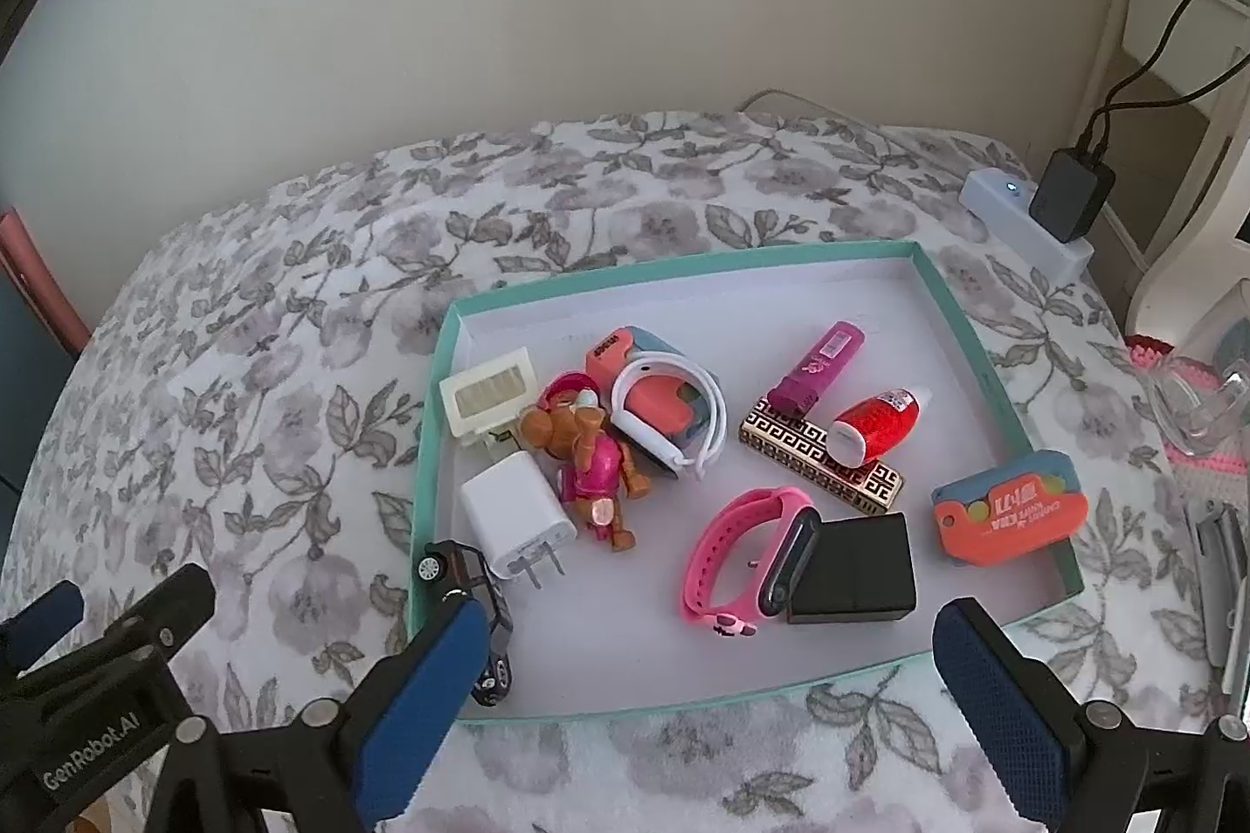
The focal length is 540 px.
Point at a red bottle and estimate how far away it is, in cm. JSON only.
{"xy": [873, 421], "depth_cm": 22.8}
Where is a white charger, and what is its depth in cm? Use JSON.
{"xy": [516, 517], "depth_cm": 21.8}
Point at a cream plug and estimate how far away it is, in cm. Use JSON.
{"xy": [488, 395], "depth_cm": 25.3}
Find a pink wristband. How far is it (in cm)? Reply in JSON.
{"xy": [742, 556], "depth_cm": 23.5}
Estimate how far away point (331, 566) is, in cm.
23.5
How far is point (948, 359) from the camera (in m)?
0.290
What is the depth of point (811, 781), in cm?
18.6
